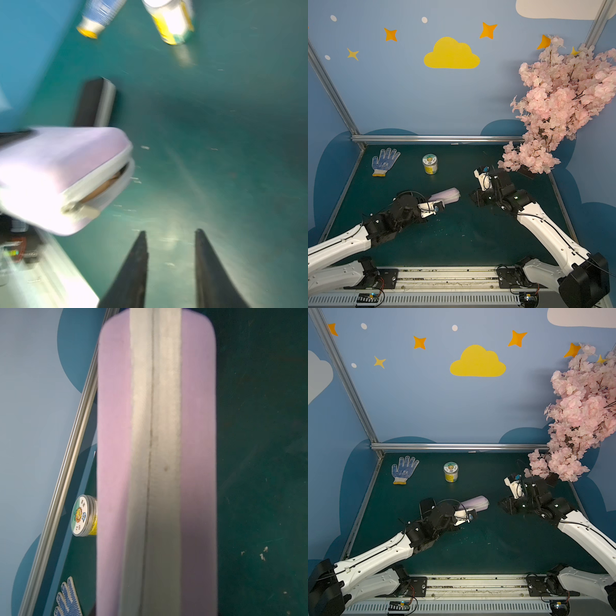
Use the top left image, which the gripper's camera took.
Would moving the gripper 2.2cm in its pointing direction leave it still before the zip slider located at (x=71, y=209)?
No.
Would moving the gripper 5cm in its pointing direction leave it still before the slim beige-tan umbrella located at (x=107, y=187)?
No.
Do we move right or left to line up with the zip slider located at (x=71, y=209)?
left
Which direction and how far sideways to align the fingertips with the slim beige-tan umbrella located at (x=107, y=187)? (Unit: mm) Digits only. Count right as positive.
-41
